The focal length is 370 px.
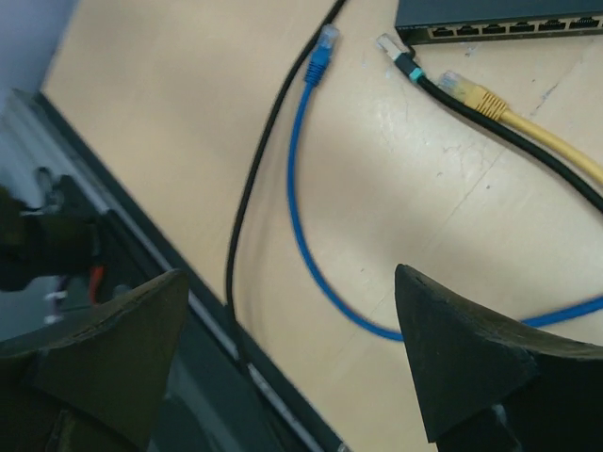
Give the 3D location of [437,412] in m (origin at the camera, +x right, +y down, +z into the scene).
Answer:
(0.038, 0.052, 0.104)

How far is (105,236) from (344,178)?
10.80 inches

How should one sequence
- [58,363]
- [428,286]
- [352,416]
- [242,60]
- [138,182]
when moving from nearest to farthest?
1. [58,363]
2. [428,286]
3. [352,416]
4. [242,60]
5. [138,182]

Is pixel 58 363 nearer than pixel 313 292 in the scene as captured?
Yes

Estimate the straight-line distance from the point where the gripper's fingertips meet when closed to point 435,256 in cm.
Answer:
12.6

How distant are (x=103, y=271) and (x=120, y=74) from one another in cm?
21.5

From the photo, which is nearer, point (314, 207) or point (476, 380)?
point (476, 380)

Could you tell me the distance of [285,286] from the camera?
29.0 centimetres

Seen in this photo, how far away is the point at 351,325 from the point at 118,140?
318 millimetres

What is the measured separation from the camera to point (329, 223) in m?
0.28

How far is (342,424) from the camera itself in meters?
0.26

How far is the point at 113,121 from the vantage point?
0.41m

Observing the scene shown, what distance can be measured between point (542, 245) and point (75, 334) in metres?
0.23

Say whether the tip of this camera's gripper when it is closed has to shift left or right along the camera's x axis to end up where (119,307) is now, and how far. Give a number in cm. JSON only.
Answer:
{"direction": "left", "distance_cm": 4.6}

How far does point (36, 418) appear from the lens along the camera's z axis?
6.6cm

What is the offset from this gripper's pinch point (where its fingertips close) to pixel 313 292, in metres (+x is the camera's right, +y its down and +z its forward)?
(0.013, 0.028, 0.129)

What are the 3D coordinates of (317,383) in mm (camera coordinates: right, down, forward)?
(11, 114, 272)

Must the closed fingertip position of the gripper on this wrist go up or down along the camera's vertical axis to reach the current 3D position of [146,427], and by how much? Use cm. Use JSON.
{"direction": "down", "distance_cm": 4.1}

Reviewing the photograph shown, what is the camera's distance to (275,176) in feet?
0.98

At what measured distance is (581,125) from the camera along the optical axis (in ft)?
0.67

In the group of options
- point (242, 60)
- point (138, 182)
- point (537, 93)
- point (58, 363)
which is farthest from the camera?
point (138, 182)

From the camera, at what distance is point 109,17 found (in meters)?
0.42

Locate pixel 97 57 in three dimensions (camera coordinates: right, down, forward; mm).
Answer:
(-238, -198, 426)

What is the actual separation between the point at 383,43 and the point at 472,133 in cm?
9.1

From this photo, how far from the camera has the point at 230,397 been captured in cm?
30.8

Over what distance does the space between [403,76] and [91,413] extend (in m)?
0.25

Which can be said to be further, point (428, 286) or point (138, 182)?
point (138, 182)
